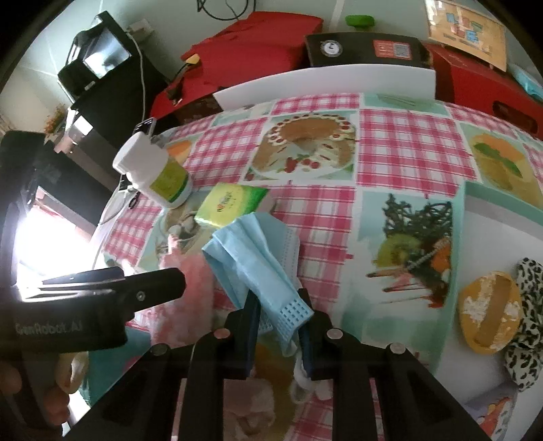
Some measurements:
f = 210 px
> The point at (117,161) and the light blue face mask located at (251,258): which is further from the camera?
point at (117,161)
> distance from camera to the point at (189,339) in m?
0.119
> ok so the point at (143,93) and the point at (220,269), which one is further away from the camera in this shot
point at (143,93)
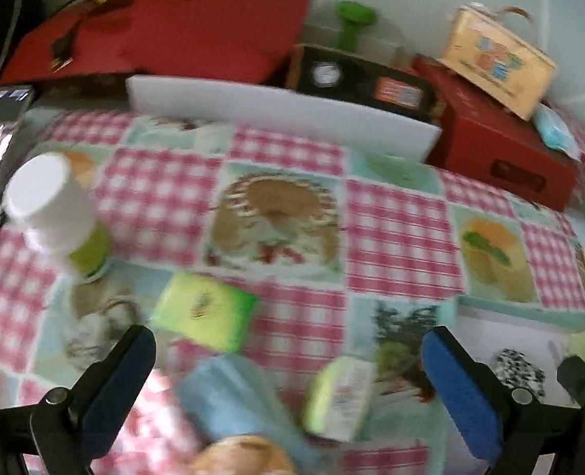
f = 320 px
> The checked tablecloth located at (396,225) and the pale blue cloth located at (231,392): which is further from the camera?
checked tablecloth
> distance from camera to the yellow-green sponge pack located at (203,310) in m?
0.205
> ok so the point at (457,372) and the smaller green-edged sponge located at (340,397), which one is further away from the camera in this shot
smaller green-edged sponge located at (340,397)
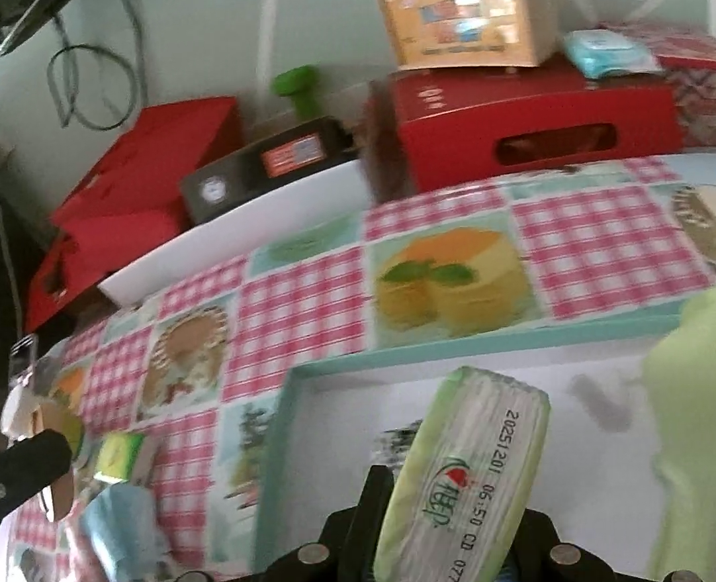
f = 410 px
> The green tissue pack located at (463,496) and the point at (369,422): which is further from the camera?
point at (369,422)
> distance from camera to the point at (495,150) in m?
0.409
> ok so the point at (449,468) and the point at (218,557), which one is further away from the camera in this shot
point at (218,557)
